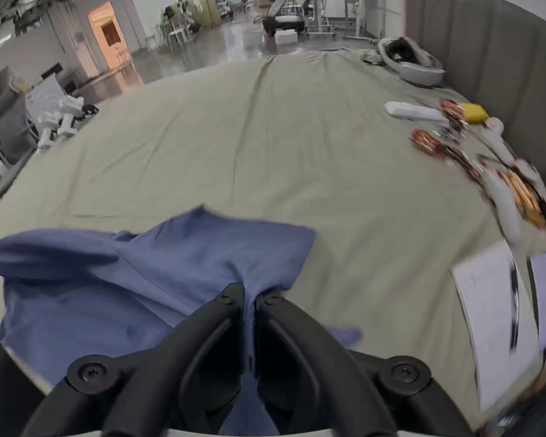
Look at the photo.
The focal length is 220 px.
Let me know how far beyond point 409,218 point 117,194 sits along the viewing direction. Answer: 8.9 centimetres.
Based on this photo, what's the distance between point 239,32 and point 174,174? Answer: 526.5 centimetres.
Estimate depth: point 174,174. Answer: 36.9 centimetres.
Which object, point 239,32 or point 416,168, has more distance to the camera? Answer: Point 239,32.
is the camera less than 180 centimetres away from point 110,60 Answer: No.
